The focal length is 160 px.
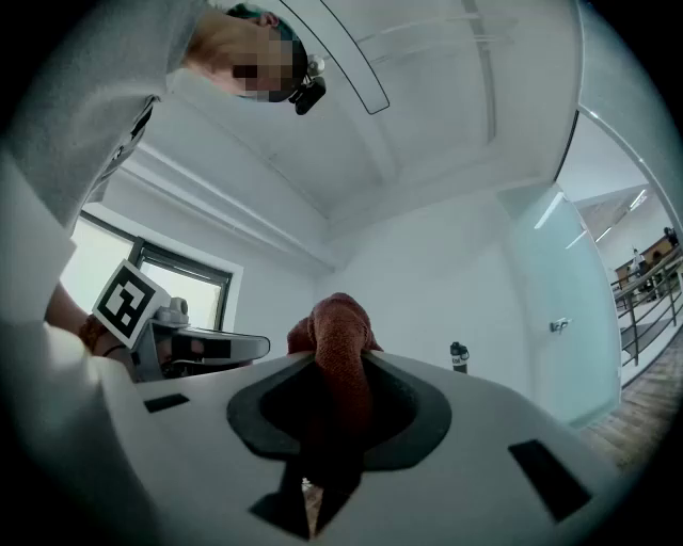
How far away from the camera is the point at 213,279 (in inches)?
52.51

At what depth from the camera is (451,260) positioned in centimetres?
133.0

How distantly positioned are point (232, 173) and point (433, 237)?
222.7 centimetres

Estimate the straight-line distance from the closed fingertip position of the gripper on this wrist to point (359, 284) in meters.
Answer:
1.753

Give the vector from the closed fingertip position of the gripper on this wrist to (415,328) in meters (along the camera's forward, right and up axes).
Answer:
(1.239, 0.701, -0.466)

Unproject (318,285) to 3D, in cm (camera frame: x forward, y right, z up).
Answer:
(219.1, -29.3, -17.8)

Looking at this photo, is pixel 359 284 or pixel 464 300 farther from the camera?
pixel 359 284

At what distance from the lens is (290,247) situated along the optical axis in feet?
5.253

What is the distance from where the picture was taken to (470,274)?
1204 mm

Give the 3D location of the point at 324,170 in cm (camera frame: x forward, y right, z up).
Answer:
(210.0, -21.6, 149.0)

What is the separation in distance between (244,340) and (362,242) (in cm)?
195.4

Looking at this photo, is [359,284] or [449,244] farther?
[359,284]

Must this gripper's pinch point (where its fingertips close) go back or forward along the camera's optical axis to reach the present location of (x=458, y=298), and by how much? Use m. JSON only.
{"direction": "forward", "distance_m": 1.106}

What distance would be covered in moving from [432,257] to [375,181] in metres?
1.580

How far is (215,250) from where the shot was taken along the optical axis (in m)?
1.176

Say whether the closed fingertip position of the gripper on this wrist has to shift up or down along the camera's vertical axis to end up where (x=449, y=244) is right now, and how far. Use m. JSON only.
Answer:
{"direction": "up", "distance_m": 0.324}

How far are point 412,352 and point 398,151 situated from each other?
245.1cm

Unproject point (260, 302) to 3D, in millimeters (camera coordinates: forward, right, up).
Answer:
(1463, -769, -292)

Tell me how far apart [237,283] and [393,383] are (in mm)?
1627

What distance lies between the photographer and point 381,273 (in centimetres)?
171.9

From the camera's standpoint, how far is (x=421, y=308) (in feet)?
4.512

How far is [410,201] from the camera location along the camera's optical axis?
1799 mm

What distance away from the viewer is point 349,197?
8.282 feet

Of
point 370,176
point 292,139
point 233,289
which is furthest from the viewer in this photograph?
point 370,176

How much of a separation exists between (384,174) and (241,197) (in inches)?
74.64

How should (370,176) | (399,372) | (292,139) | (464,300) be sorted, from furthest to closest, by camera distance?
(370,176), (292,139), (464,300), (399,372)

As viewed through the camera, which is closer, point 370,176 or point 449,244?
point 449,244
